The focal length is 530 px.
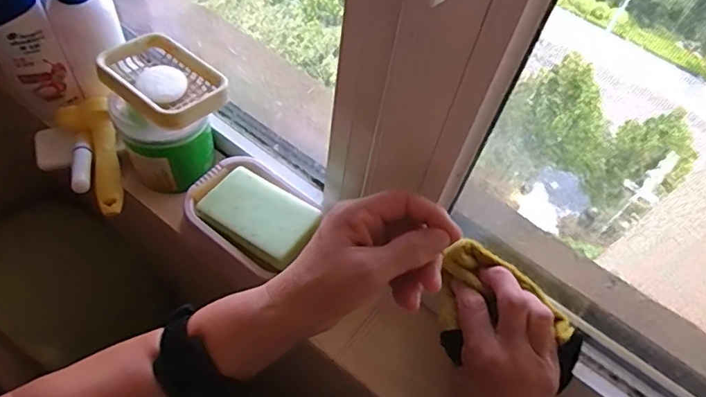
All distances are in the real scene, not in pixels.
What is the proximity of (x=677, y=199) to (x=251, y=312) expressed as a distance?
58.9 cm

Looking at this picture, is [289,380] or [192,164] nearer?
[192,164]

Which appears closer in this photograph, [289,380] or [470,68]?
[470,68]

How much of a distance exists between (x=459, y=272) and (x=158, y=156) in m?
0.310

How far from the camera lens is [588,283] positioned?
2.041ft

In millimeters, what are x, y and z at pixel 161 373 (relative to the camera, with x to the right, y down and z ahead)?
(-127, 116, 349)

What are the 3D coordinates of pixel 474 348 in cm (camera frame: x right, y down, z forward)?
(9.5, 11.7, 41.4)

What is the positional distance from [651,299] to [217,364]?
0.506m

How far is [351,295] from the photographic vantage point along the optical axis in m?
0.342

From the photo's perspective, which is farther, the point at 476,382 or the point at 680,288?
the point at 680,288

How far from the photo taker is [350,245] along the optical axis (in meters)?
0.344

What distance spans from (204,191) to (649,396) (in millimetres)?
440

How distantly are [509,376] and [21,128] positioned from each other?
689 millimetres

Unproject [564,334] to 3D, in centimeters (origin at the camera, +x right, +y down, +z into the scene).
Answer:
(16.9, 10.9, 42.9)

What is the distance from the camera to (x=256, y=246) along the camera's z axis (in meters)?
0.497

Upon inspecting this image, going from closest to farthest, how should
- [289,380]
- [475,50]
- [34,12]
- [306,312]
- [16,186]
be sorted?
1. [475,50]
2. [306,312]
3. [34,12]
4. [16,186]
5. [289,380]

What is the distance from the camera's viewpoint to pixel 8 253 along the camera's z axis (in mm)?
740

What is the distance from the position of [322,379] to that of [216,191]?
888 mm

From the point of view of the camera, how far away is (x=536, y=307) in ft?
1.343

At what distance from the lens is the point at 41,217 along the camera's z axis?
765 mm

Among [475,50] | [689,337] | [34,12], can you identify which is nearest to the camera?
[475,50]

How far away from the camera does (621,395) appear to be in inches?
17.48

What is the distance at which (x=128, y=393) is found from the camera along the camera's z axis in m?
0.343
